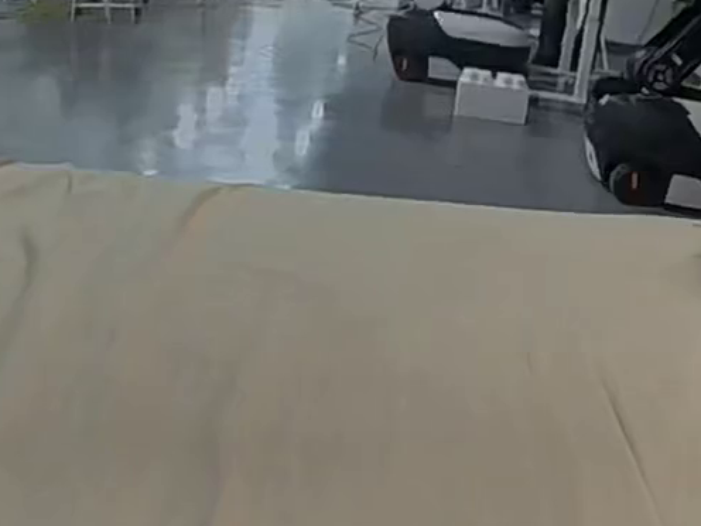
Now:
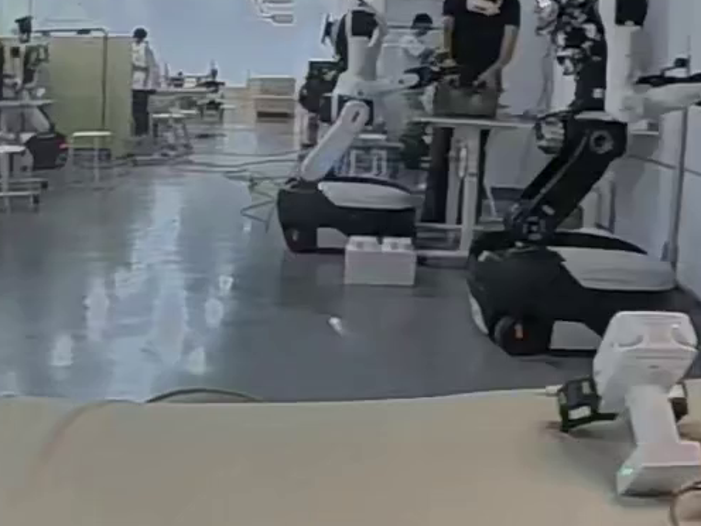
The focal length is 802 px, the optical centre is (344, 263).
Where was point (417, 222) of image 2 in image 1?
[530, 63]
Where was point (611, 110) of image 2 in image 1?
out of view
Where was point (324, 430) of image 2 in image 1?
[480, 233]
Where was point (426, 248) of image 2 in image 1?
[538, 89]
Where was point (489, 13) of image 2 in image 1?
out of view
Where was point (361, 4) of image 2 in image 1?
out of view
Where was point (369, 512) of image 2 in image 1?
[542, 318]
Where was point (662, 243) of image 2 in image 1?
out of view
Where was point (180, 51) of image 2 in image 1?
out of view
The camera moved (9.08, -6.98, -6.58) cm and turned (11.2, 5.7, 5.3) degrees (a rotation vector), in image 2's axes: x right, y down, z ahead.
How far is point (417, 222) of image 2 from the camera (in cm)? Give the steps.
In image 1: (530, 63)
Lens distortion: too large to triangulate
Depth ≈ 414.5 cm
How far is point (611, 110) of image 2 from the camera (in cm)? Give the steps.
In image 1: out of view, so can't triangulate
Depth ≈ 250.2 cm
